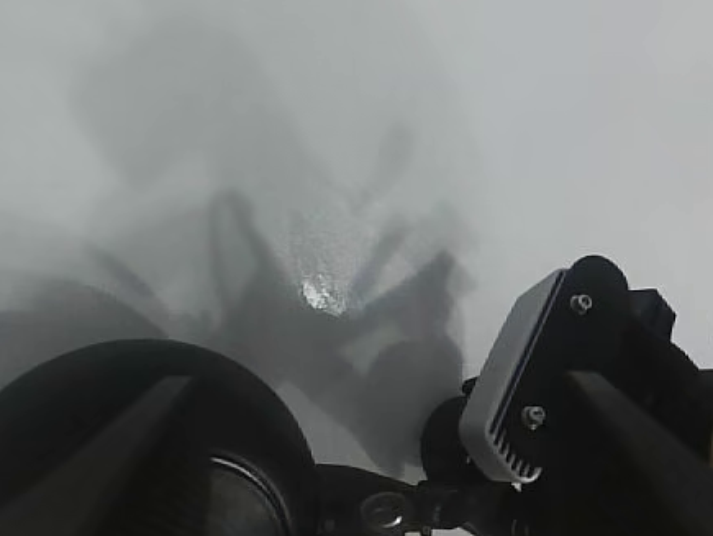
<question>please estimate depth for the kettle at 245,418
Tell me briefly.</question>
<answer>Along the camera's viewing axis, the kettle at 245,418 is 0.276 meters out.</answer>
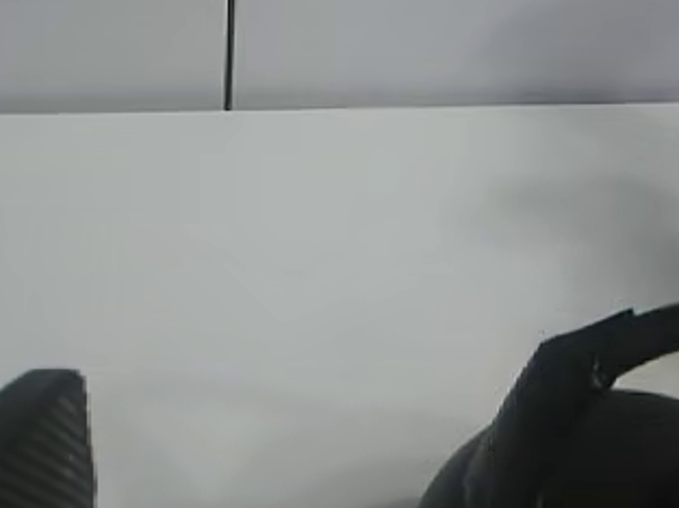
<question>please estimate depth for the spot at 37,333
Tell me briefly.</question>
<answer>Along the camera's viewing axis, the spot at 37,333 is 0.436 meters out.</answer>
